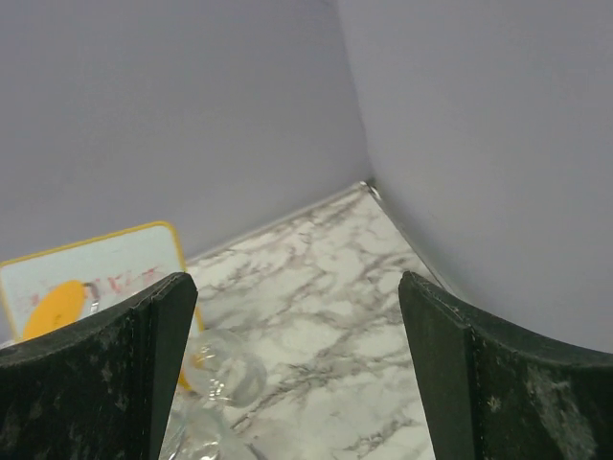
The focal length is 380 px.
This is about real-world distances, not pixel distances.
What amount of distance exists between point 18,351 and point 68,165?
718mm

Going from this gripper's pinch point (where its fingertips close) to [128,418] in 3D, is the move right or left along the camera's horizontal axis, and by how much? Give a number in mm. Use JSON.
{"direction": "left", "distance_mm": 41}

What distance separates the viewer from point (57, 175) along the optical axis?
0.672 metres

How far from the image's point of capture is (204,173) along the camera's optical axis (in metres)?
0.771

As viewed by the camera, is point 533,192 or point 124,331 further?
point 533,192

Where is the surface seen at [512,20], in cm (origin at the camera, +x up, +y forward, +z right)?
(18.1, 31.6, 17.3)

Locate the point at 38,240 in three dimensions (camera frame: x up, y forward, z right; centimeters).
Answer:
(-1.4, 73.8, -53.8)

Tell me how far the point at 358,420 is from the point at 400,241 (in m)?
0.345

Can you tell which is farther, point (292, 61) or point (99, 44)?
point (292, 61)

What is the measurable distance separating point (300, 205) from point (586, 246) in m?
0.626

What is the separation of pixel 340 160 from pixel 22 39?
59.6 cm

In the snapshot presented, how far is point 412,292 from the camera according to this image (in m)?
0.130

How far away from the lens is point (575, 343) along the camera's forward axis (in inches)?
16.78

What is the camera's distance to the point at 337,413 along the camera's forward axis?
549 mm

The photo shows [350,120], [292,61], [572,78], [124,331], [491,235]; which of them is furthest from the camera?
[350,120]

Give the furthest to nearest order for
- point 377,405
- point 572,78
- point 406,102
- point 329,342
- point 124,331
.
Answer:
point 329,342, point 406,102, point 377,405, point 572,78, point 124,331

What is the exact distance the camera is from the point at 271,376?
0.620 metres

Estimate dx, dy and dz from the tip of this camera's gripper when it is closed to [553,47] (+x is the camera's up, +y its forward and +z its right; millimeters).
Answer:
(165, 142, 197)

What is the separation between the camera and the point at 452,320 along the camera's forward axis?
0.093 metres

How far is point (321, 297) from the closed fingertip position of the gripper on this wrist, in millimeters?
565

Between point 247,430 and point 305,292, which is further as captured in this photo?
point 305,292

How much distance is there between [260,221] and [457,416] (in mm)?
822

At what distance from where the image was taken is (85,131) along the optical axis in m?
0.642

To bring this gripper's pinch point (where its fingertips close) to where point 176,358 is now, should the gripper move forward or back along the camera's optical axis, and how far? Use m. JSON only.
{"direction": "back", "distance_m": 0.020}

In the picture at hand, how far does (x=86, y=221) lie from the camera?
2.455 feet

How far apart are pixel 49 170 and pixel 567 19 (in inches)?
29.97

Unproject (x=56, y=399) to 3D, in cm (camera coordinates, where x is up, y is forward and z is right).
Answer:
(-3.1, 6.9, -4.7)
